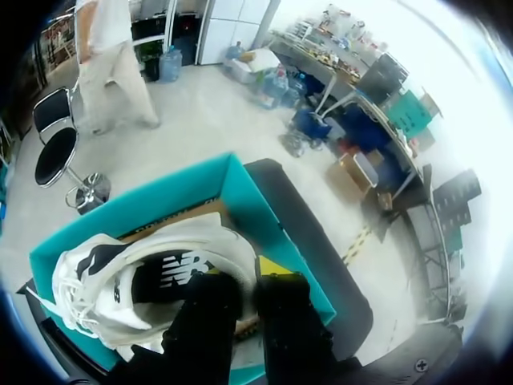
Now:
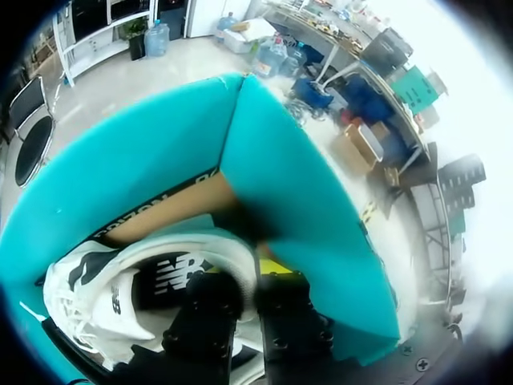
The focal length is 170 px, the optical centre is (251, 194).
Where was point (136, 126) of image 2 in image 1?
[182, 176]
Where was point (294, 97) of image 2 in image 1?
[294, 128]
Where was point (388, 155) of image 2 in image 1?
[382, 180]
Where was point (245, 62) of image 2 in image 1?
[250, 93]
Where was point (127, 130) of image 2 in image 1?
[177, 177]
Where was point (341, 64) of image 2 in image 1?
[340, 94]
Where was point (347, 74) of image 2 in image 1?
[345, 104]
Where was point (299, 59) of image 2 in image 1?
[300, 91]
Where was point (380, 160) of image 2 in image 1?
[374, 185]
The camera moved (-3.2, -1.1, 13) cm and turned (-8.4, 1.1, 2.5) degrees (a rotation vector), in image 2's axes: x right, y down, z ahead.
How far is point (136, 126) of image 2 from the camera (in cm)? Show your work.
In image 1: (182, 176)
Lens distortion: too large to triangulate
Depth ≈ 7.5 cm
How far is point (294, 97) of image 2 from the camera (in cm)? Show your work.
In image 1: (294, 128)
Lens distortion: too large to triangulate
Depth ≈ 147.0 cm
